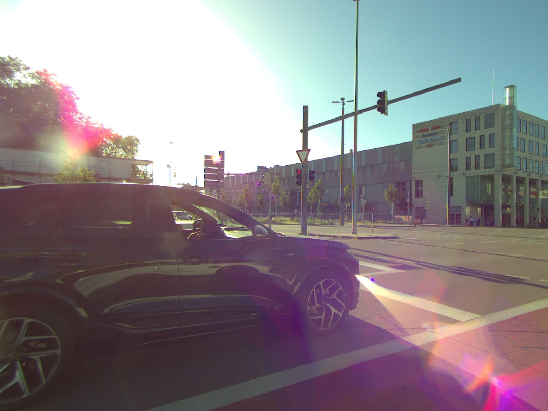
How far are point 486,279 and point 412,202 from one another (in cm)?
7013

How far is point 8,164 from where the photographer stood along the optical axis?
40.4 meters

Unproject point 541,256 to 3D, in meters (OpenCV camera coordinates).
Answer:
(8.62, 1.58, 10.51)

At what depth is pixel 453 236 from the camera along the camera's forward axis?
1835 cm

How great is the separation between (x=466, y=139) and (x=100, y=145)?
68547mm

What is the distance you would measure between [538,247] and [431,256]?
21.8ft

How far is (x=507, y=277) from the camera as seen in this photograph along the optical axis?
7.14m

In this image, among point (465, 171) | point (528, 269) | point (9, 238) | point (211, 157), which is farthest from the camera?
point (465, 171)

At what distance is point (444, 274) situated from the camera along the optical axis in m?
7.39

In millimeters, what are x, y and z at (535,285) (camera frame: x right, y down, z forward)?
(5258, 1543, 6555)

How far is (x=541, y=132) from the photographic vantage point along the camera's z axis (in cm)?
6768

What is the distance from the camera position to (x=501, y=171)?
5995 cm

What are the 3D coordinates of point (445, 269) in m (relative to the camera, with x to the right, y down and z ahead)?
(4.22, 1.51, 8.11)

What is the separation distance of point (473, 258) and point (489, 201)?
7417 centimetres

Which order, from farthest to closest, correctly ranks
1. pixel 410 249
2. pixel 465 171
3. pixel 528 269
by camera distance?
1. pixel 465 171
2. pixel 410 249
3. pixel 528 269

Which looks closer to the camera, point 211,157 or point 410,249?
point 410,249

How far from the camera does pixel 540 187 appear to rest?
243 feet

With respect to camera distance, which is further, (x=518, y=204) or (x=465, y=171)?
(x=518, y=204)

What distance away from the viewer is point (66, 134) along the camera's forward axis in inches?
2135

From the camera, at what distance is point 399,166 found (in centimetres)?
7540

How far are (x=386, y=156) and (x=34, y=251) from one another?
81.9 m

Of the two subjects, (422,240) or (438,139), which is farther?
(438,139)

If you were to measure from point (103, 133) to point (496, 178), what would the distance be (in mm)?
73738
